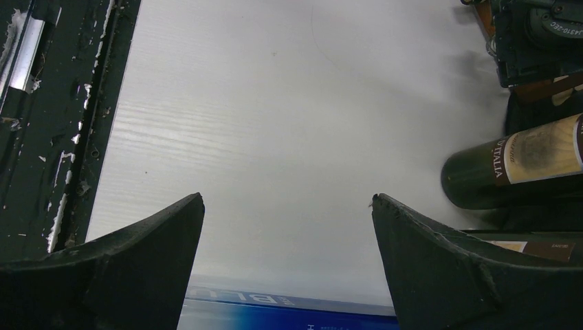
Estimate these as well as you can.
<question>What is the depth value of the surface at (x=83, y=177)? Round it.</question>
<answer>roughly 26 cm</answer>
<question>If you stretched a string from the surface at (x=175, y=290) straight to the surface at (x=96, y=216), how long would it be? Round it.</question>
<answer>roughly 18 cm</answer>
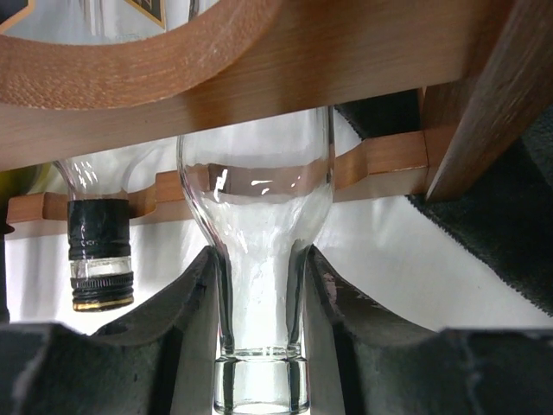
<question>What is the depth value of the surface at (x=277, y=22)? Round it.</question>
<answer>roughly 5 cm</answer>
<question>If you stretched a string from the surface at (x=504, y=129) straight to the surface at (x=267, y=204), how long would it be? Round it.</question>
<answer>roughly 7 cm</answer>
